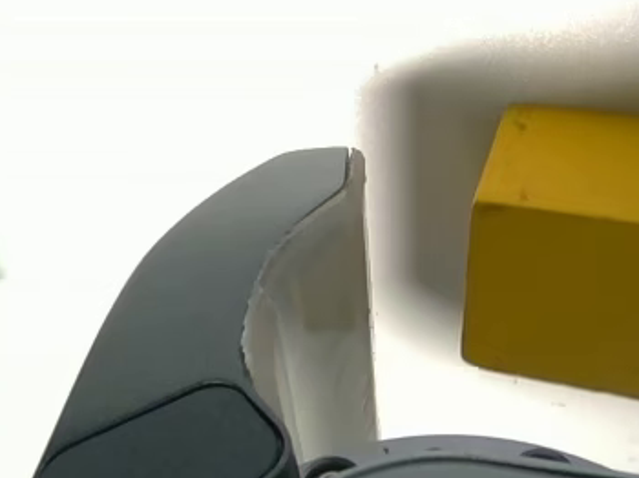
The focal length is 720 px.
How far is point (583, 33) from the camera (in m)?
0.140
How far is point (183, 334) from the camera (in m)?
0.081
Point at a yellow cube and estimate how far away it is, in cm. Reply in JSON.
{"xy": [594, 216], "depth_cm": 11.8}
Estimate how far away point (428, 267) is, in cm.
18.6
